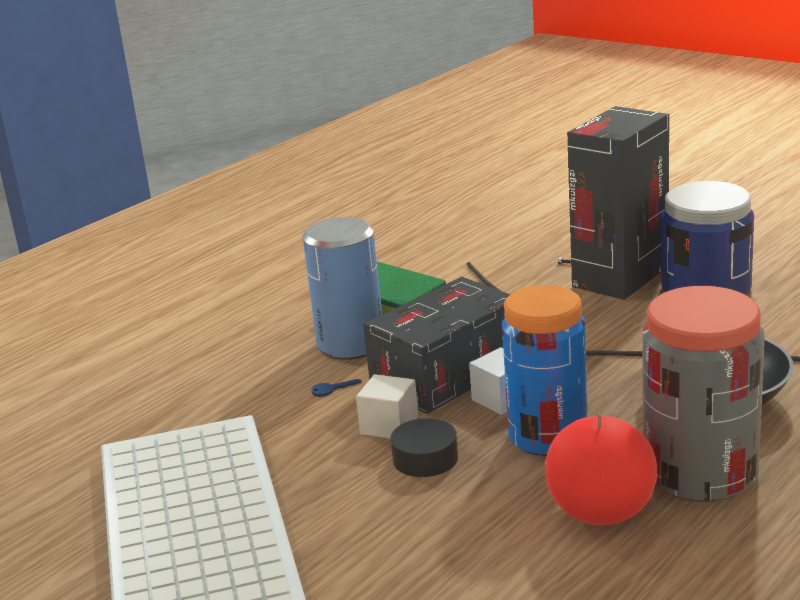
what is distance of the point at (347,346) to the camera
(Unit: metres) Roughly is fine. Just the number.
1.20
distance camera the box near (437,339)
(Unit: metres) Roughly is fine. Just the number.
1.09
How far away does the point at (483,88) sit from the point where this was shot? (Unit: metres) Roughly is fine. Just the number.
1.96
Depth of the can near (342,284) from the viewer? (Unit: metres) Roughly is fine. Just the number.
1.17
For this image, determine the depth of the key near (329,388). (Unit: metres) Roughly is fine. Just the number.
1.16
Can you estimate how far the box near (437,339) is from the can near (342,284)? (Unit: metres) Roughly is fine. Just the number.
0.13
How far does the point at (462,272) lie from the point of view of this shot? (Unit: metres) Roughly is fine. Just the number.
1.36
Which one is closer to the lens, the point at (235,591) or the point at (115,370), in this image?
point at (235,591)
